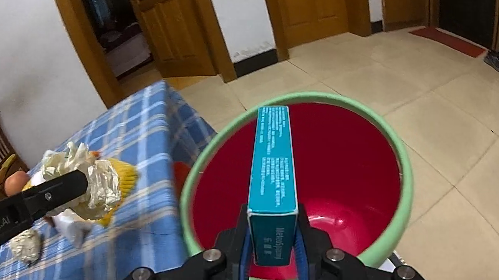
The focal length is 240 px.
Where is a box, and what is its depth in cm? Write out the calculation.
Pixel: (273, 202)
Edges: (249, 186), (295, 186)
Apparent span = 295 − 249 = 46 px
Actual span ≈ 1.9 cm
Distance = focal length × actual span / apparent span = 240 × 1.9 / 46 = 9.9 cm
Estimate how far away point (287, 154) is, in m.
0.116
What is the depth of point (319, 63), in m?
1.620
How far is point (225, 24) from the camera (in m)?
1.427
